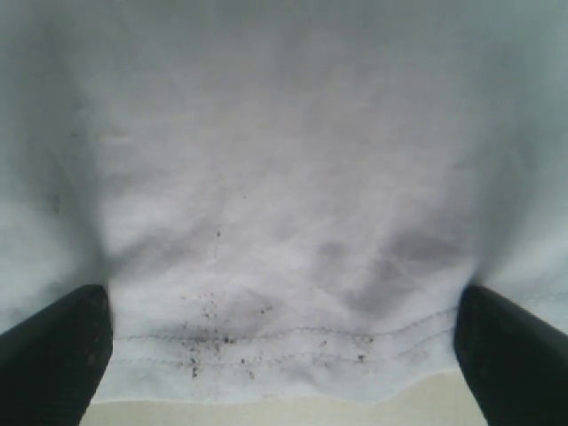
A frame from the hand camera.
I want to know how far the stitched hem at (x=294, y=369) is from the camera.
Options: 0.12m | 0.18m | 0.08m | 0.26m
0.12m

